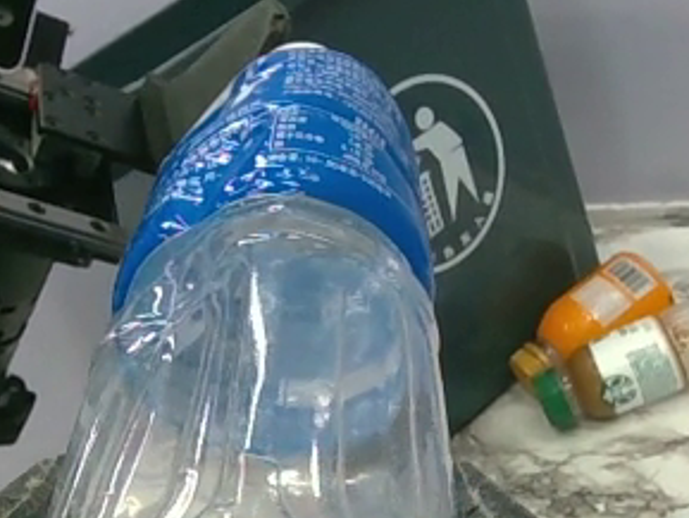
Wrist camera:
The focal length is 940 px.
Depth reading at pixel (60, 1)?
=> 87.0 centimeters.
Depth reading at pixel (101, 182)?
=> 31.9 centimeters.
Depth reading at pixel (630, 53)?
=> 80.8 centimeters.
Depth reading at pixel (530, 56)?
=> 67.1 centimeters.
